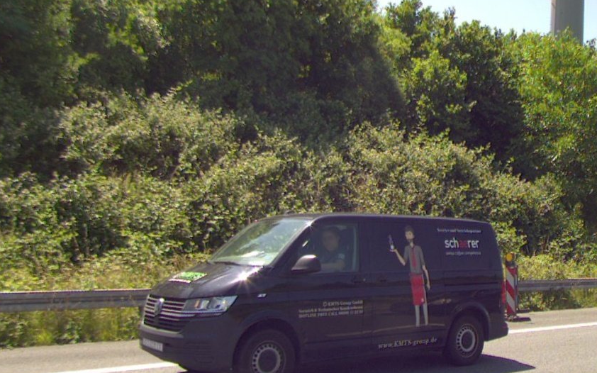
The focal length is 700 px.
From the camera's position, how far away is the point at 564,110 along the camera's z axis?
28.9 meters

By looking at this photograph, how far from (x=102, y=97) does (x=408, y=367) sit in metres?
15.4

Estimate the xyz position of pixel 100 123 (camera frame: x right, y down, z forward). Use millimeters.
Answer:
(-5194, -1569, 20043)

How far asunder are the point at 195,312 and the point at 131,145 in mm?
12732

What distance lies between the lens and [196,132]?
68.3ft

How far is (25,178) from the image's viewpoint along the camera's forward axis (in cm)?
1704

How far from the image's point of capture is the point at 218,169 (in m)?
18.7

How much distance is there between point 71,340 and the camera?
11.8m

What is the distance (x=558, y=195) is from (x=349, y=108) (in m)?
8.17

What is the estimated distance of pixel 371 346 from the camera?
8.09m

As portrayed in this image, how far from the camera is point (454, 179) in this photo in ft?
82.2

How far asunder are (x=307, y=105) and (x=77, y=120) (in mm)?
8817

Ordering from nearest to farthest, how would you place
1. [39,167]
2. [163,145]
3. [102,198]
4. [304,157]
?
[102,198] → [39,167] → [163,145] → [304,157]

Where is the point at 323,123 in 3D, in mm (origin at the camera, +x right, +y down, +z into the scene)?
(958, -2137, 25380)

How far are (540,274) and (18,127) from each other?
13.8 metres

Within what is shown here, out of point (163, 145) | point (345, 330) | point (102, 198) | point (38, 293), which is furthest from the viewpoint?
point (163, 145)

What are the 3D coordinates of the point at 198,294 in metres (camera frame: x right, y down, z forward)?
(-1.04, 1.11, 7.61)

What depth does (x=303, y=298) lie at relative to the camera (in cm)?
762

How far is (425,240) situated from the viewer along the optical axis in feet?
28.9

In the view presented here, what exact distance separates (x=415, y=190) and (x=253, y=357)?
15232 millimetres

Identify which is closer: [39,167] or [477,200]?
[39,167]

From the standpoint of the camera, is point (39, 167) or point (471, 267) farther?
point (39, 167)

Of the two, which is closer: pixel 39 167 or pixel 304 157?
pixel 39 167
